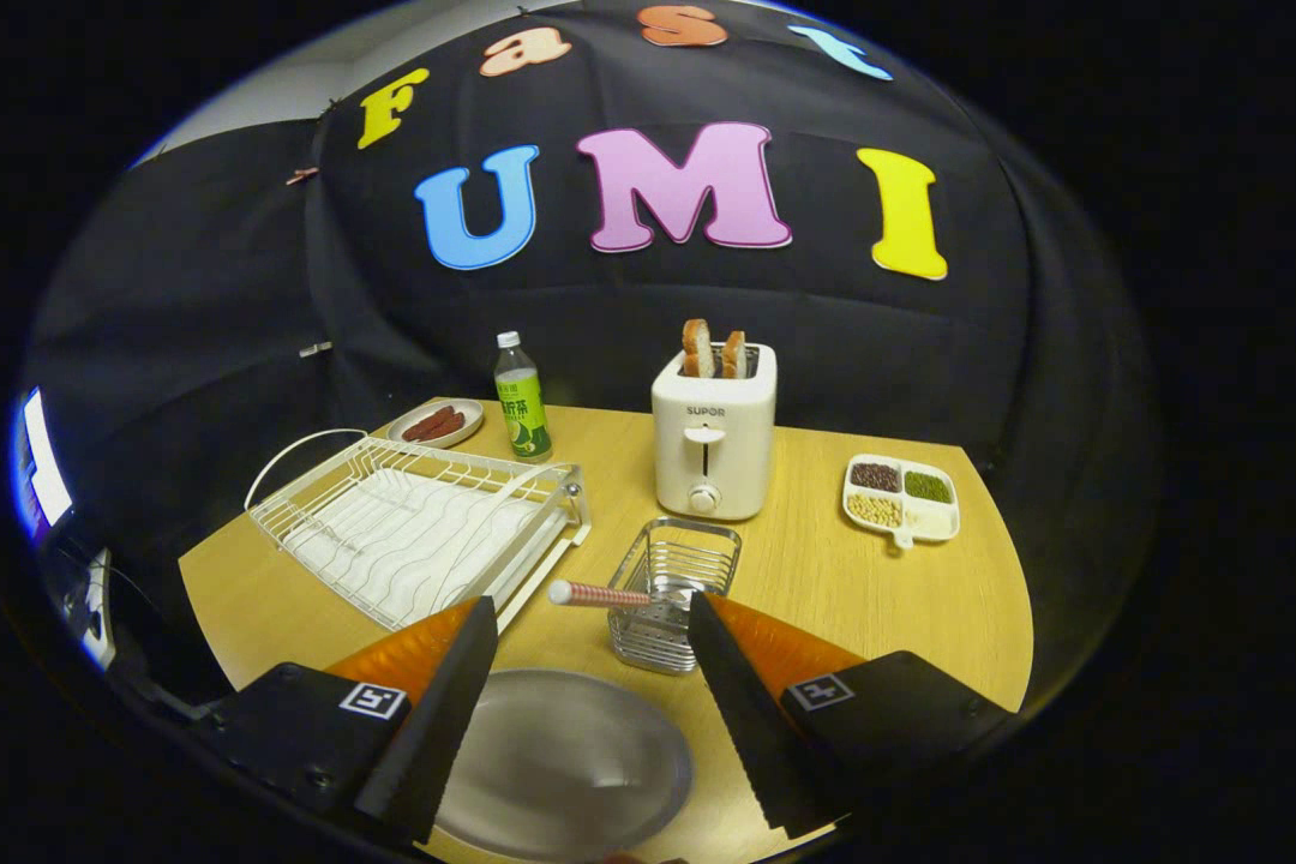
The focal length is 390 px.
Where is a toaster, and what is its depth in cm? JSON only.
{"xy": [714, 412], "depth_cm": 34.2}
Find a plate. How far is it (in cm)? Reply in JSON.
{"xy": [465, 406], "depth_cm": 78.9}
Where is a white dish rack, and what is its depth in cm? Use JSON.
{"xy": [421, 526], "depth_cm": 44.8}
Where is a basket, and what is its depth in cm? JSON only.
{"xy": [651, 649], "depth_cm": 24.6}
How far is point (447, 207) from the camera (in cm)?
64.6
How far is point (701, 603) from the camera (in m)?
0.137
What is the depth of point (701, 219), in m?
0.527
